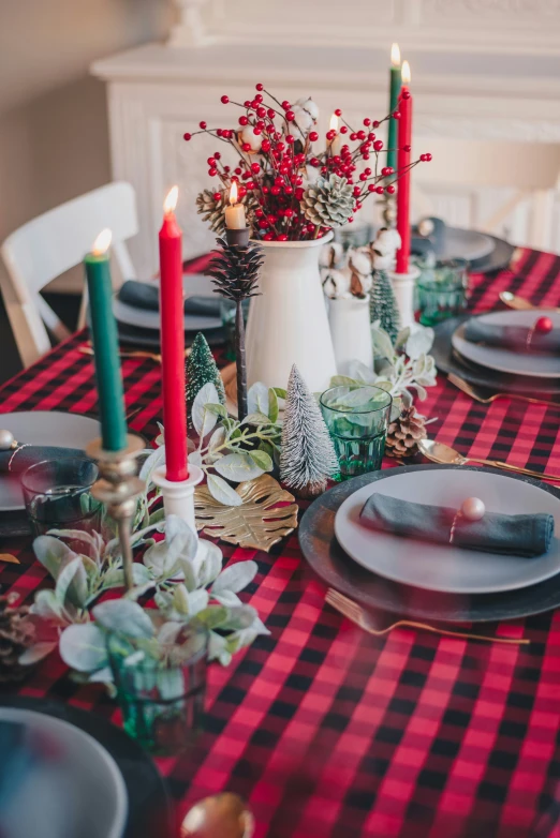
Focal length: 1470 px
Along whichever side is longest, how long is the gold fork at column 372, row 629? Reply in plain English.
The estimate for the length of the gold fork at column 372, row 629 is 22 cm.

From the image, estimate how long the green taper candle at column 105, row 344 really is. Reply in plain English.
The estimate for the length of the green taper candle at column 105, row 344 is 19 cm.

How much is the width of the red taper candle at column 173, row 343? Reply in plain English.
The span of the red taper candle at column 173, row 343 from edge to edge is 2 cm.

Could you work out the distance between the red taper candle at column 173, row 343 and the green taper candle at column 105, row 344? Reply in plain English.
The distance separating the red taper candle at column 173, row 343 and the green taper candle at column 105, row 344 is roughly 14 cm.

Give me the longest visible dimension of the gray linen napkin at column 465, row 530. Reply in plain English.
Measured along its longest side, the gray linen napkin at column 465, row 530 is about 21 cm.

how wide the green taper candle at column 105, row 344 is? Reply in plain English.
In reality, the green taper candle at column 105, row 344 is 2 cm wide.

